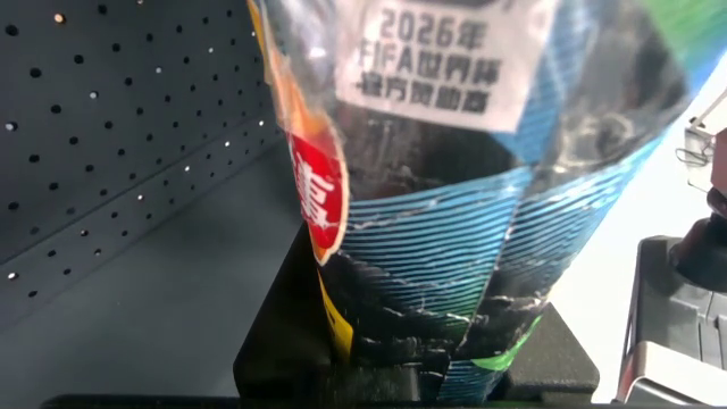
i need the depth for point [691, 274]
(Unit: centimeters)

Depth: 36.9 centimeters.

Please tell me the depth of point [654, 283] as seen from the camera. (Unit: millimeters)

About 373 millimeters.

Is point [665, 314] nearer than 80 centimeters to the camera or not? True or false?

true

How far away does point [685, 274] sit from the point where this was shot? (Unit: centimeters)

Point [685, 274] sits about 37.3 centimeters away.

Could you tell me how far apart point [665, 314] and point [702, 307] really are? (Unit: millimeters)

39 millimeters

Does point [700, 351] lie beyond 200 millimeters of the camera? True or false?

true

